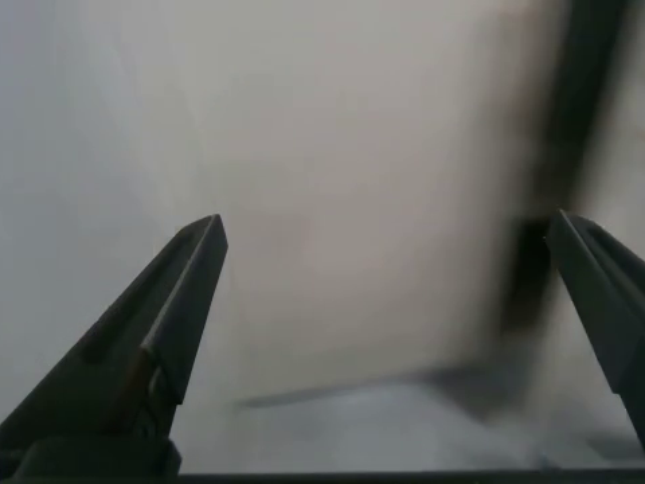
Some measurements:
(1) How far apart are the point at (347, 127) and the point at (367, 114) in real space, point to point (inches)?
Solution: Roughly 1.1 inches in a straight line.
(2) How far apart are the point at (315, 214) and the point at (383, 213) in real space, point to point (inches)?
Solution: Roughly 3.6 inches in a straight line.
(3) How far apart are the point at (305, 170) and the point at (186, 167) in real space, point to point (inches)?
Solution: Roughly 5.5 inches in a straight line.
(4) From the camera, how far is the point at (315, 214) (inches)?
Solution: It's roughly 22.8 inches from the lens.
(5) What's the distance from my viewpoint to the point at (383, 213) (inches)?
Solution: Somewhere near 23.0 inches.
